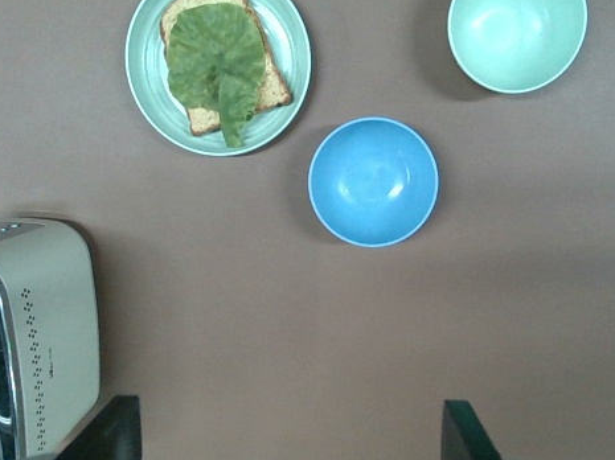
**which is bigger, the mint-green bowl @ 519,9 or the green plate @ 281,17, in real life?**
green plate

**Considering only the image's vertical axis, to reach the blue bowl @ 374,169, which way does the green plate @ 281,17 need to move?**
down

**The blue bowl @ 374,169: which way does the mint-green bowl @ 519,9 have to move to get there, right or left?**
left

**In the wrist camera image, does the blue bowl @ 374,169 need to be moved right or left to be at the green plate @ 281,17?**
left

